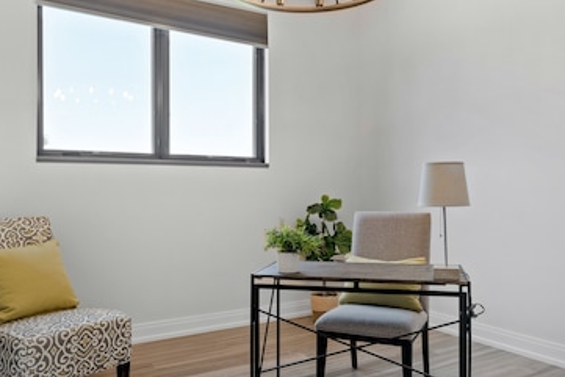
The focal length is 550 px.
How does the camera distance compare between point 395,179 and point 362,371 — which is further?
point 395,179

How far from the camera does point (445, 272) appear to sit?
2.54 m

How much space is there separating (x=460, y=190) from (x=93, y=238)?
2489mm

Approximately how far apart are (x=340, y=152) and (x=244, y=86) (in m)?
1.05

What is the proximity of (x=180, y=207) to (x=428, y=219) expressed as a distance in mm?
1934

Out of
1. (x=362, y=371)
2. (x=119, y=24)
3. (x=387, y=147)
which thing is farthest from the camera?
(x=387, y=147)

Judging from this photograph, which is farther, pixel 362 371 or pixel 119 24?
pixel 119 24

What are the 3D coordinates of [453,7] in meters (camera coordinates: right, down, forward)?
(1.32, -1.40, 4.18)

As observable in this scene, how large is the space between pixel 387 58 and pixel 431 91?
625mm

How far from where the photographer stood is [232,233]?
4.43 metres

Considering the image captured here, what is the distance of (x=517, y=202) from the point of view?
3685mm

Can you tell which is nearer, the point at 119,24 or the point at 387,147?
the point at 119,24

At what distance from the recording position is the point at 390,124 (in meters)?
4.75

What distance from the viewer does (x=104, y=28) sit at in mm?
3995

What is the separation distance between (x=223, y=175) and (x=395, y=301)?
6.48ft

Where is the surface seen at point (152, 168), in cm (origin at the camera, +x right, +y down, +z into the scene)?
(-96, -15, 409)

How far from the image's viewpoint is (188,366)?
342cm

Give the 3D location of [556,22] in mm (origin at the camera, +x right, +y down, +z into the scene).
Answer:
(1772, -1071, 3473)

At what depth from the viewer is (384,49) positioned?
4824mm

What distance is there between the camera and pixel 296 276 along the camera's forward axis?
2.51 m

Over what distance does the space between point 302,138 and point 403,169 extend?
35.8 inches

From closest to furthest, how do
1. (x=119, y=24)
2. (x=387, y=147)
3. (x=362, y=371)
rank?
1. (x=362, y=371)
2. (x=119, y=24)
3. (x=387, y=147)

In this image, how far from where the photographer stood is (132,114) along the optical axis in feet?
13.5
